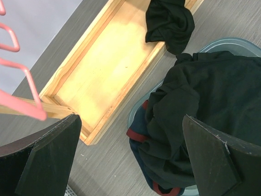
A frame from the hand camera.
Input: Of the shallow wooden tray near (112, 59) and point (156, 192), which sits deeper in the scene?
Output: the shallow wooden tray near (112, 59)
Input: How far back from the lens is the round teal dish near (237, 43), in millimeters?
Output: 395 millimeters
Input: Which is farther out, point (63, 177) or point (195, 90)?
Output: point (195, 90)
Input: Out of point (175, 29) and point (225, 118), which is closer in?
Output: point (225, 118)
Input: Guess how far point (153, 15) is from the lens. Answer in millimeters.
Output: 472 millimeters
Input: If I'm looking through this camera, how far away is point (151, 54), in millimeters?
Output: 481 millimeters
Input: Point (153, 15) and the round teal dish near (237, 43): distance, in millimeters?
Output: 221 millimeters
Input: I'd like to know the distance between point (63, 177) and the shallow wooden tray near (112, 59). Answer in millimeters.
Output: 482 millimeters
